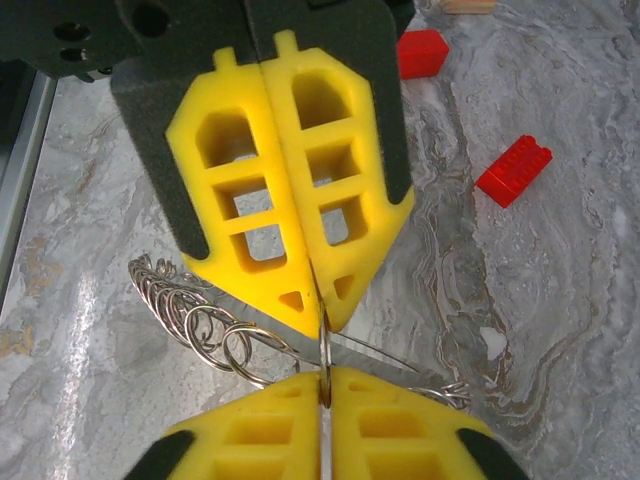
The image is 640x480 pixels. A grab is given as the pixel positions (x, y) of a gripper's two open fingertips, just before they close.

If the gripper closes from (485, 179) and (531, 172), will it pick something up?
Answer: No

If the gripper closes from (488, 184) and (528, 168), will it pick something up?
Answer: No

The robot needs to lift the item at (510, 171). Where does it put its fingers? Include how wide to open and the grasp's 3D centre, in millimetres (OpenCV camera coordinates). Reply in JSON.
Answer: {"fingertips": [[484, 154], [536, 196]], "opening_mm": 53, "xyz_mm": [157, -54, 323]}

